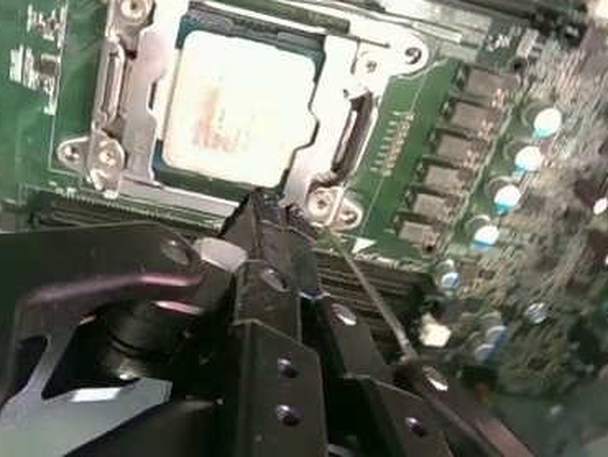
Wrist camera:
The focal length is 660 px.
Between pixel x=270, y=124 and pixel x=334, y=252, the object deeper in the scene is pixel x=334, y=252.
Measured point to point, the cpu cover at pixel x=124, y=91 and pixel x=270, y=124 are 4 centimetres apart.
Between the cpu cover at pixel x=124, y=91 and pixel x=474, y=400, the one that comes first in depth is pixel x=474, y=400.
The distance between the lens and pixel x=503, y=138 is 22 centimetres.
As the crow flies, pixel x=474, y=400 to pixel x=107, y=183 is 14 centimetres.
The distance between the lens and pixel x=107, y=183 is 21 centimetres.
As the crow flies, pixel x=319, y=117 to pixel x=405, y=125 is 3 centimetres.
